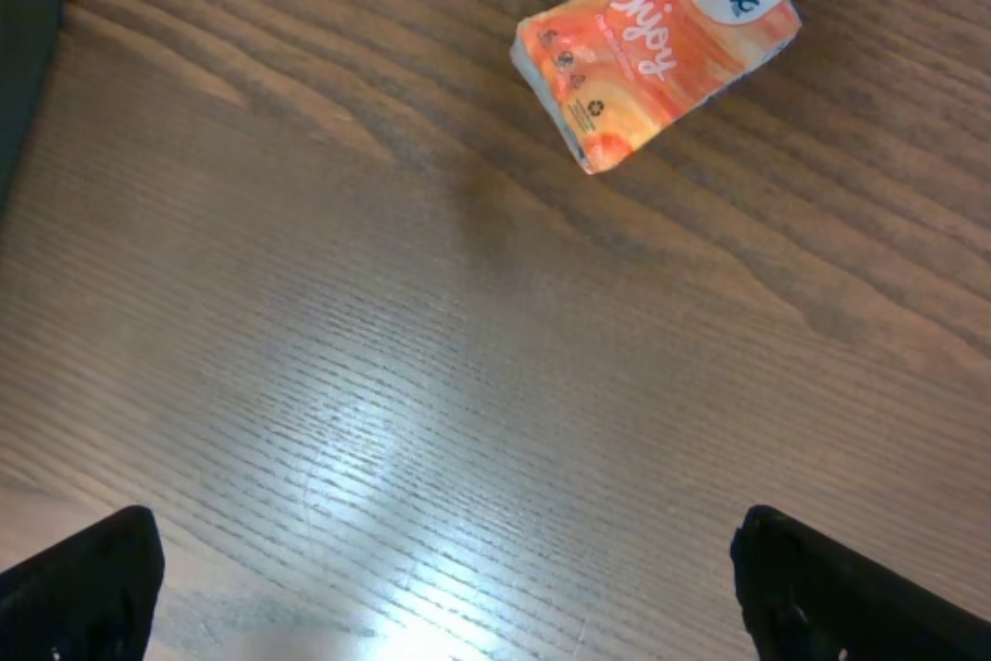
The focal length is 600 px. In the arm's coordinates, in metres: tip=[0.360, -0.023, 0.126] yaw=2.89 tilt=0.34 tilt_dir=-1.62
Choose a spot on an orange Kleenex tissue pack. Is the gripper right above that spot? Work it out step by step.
Orange Kleenex tissue pack: pixel (623, 61)
Where the gripper would land: (465, 376)
Gap right in the image ≈ 0.047 m
Gap up in the image ≈ 0.105 m
Image right, in the arm's axes = (cos(yaw), sin(yaw)) = (cos(2.89), sin(2.89)) = (-0.969, 0.249)
Image up, in the arm's axes = (-sin(yaw), cos(yaw)) = (-0.249, -0.969)
Move = gap right × image right + gap up × image up = 0.047 × (-0.969, 0.249) + 0.105 × (-0.249, -0.969) = (-0.072, -0.090) m
Goal = tip + move = (0.360, -0.023) + (-0.072, -0.090) = (0.288, -0.113) m
Length of the move = √((-0.072)² + (-0.090)²) = 0.115 m
Lined up (within 0.02 m)? 0.115 ≥ 0.02, so no
